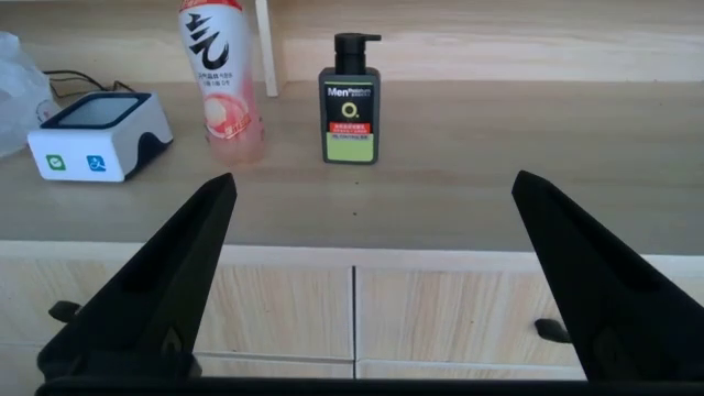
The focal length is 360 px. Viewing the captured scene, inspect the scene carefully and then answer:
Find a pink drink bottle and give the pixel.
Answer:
(221, 80)

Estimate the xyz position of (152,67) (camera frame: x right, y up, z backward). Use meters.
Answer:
(-0.357, 0.235, -0.643)

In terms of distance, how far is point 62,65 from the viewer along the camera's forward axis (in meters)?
0.663

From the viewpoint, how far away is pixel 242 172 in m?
0.415

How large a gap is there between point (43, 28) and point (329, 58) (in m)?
0.504

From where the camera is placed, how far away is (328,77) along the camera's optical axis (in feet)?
1.192

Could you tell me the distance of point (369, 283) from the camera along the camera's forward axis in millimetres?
340

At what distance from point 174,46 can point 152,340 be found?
674mm

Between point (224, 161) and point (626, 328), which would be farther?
point (224, 161)

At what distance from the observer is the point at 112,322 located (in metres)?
0.068

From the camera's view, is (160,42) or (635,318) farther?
(160,42)

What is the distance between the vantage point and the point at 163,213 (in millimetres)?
361

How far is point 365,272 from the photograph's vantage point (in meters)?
0.333

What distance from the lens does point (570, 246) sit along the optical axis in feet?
0.303

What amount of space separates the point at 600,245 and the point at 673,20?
69.6 centimetres

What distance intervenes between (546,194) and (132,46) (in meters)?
0.730

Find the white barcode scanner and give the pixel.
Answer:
(98, 134)

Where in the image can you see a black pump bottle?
(351, 103)

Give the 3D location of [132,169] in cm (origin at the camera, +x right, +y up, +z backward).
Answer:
(-24.4, 3.1, -40.0)

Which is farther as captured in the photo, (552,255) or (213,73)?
(213,73)
